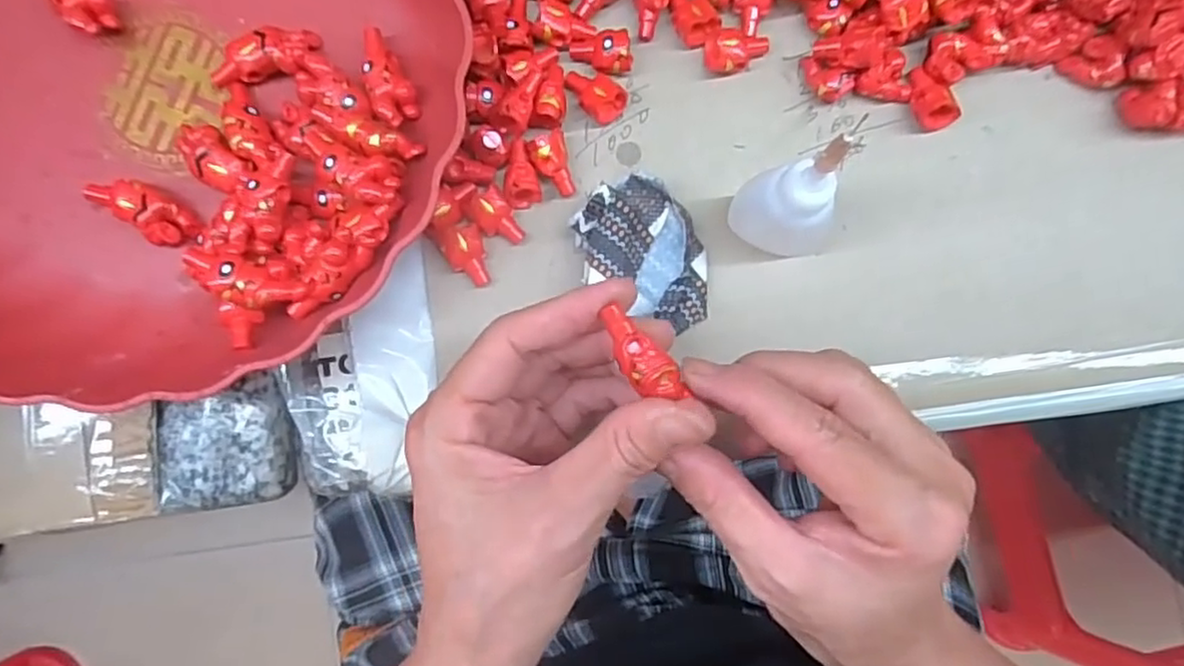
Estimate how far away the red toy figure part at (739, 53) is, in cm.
27.9
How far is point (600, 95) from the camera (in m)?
0.271
